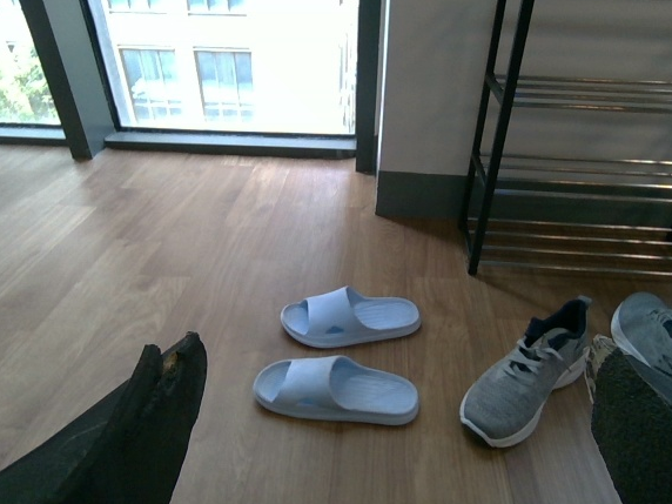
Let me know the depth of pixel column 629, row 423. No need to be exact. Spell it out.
Eight centimetres.
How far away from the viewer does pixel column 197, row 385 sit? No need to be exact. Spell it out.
Nine centimetres.
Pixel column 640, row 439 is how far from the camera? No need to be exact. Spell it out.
Eight centimetres.
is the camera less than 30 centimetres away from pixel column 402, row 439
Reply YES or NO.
NO.
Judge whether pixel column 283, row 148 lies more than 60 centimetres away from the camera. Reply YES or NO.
YES.
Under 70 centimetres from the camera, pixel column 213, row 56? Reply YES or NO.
NO.
